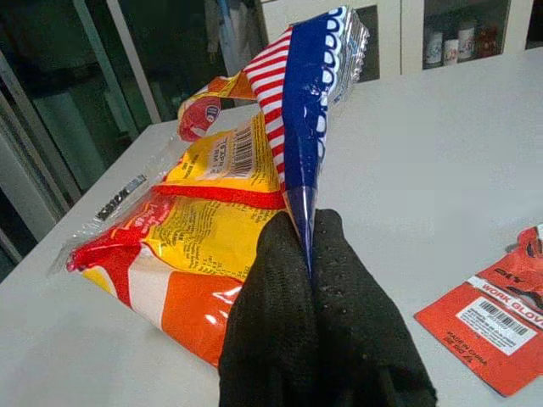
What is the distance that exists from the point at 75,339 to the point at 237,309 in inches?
9.17

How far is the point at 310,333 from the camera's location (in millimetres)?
60

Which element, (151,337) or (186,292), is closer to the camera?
(186,292)

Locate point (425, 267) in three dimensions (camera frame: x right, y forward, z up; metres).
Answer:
(0.103, 0.230, -0.042)

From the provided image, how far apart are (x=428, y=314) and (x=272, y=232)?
158 mm

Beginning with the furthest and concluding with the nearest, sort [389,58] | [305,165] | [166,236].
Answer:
1. [389,58]
2. [166,236]
3. [305,165]

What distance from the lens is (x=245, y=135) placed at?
15.0 centimetres

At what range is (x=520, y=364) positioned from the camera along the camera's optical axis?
0.538 feet

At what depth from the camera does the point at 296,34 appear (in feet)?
0.36

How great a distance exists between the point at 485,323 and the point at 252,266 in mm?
170

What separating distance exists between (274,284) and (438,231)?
228 millimetres

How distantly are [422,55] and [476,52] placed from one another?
0.19 m

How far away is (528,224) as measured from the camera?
0.795ft

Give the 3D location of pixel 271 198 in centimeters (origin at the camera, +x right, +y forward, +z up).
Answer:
(0.0, 12.4, 0.2)

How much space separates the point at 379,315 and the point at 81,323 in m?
0.26

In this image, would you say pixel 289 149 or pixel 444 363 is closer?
pixel 289 149

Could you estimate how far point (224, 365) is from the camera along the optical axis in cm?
6.2

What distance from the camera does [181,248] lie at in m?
0.14

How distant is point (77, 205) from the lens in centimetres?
47.1

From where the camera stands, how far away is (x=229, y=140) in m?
0.16

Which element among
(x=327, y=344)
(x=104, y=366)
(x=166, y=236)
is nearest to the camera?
(x=327, y=344)

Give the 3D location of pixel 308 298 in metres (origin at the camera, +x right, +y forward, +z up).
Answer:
(0.007, 0.064, -0.017)

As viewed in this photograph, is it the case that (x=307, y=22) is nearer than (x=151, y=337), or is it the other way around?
(x=307, y=22)
